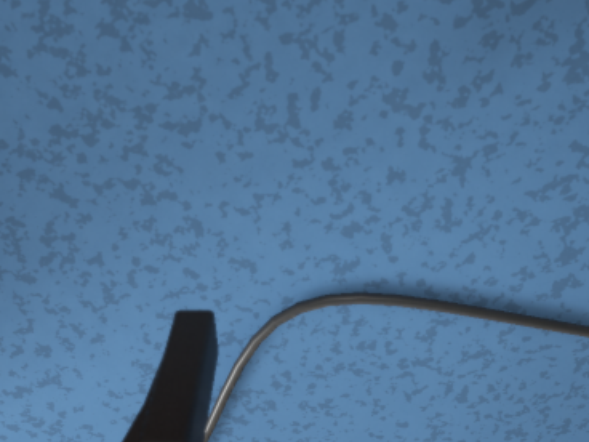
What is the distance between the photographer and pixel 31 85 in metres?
0.133

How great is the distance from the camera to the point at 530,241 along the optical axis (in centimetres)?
15.9

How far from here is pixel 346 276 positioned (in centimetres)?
16.4

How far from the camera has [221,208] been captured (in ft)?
0.497

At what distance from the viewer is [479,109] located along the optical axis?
13.9 centimetres

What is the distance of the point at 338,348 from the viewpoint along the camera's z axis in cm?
17.8

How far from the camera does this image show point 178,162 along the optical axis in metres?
0.144

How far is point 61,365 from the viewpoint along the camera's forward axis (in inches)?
7.07

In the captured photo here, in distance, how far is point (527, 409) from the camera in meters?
0.195
